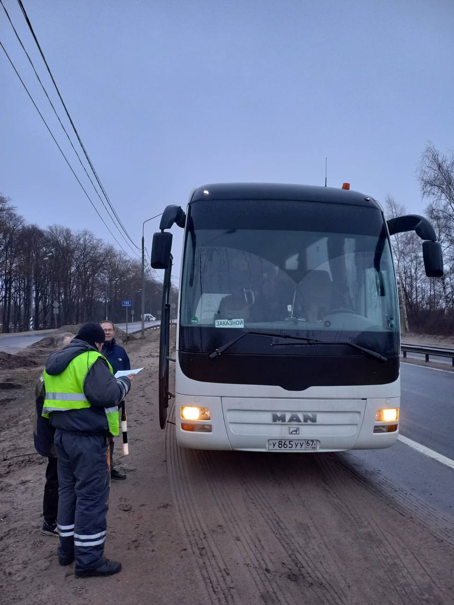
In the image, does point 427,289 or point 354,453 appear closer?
point 354,453

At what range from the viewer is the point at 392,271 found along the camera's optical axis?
521 centimetres

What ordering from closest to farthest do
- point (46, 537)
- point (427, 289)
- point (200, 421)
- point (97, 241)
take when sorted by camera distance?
point (46, 537) < point (200, 421) < point (427, 289) < point (97, 241)

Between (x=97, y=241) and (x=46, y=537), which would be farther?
(x=97, y=241)

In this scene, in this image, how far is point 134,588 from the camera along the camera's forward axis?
3.21m

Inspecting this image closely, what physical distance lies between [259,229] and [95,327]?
7.25 ft

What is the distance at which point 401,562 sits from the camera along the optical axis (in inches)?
139

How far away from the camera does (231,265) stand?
5070mm

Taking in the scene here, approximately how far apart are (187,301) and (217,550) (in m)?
2.31

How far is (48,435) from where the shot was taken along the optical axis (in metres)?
3.79

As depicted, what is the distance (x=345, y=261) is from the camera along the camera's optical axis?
5176 millimetres

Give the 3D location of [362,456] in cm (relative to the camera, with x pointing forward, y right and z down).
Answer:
(646, 176, 201)

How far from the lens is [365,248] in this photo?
5.26 metres

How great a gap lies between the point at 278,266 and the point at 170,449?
3.04 m

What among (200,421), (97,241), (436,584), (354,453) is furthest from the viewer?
(97,241)

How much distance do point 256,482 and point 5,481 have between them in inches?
107

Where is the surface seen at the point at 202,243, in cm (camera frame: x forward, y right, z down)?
(518, -25, -62)

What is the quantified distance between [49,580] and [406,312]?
4943 cm

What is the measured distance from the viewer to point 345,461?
6.19m

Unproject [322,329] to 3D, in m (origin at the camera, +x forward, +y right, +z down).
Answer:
(4.81, 0.93, 0.26)

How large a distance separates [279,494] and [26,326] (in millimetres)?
71421

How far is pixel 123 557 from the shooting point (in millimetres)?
3631
